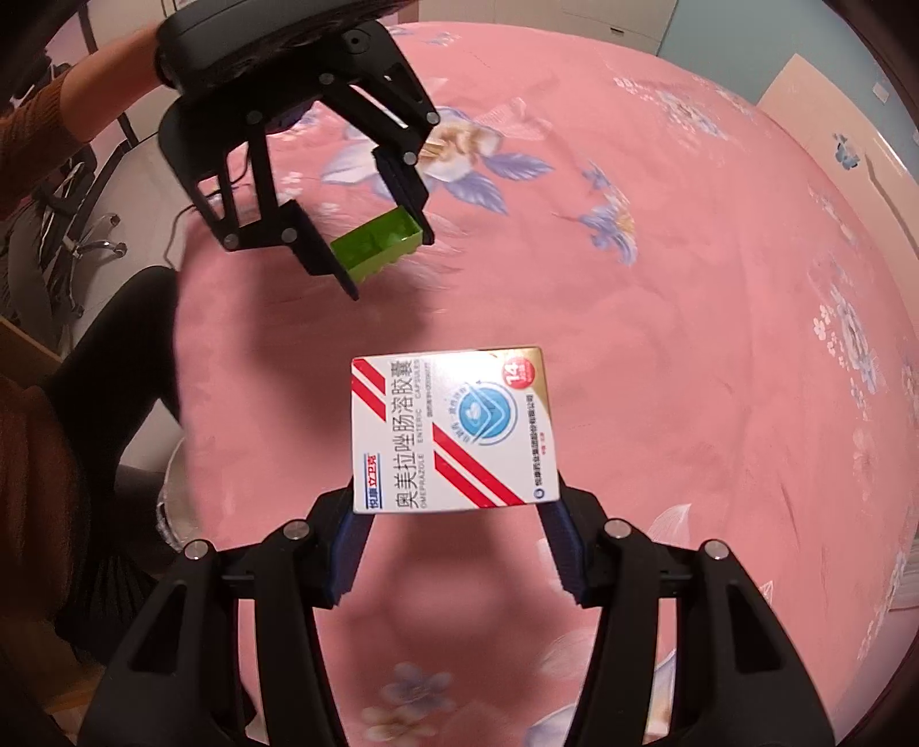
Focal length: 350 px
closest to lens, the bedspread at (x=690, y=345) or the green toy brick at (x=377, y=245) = the green toy brick
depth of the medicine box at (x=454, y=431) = 9 centimeters
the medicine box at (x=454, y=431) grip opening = 5 centimeters
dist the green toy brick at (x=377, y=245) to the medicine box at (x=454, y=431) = 12 centimeters
